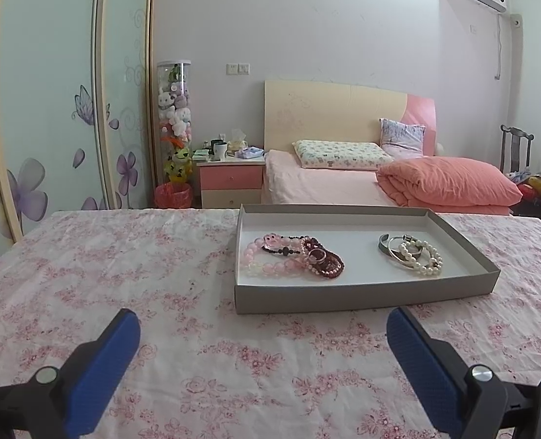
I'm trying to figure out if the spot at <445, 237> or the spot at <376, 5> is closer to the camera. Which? the spot at <445, 237>
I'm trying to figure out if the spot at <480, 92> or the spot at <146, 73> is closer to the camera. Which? the spot at <146, 73>
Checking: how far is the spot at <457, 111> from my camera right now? roughly 2.30 m
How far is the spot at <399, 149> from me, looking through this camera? roughly 2.13 m
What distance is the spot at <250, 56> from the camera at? roughly 2.04 m
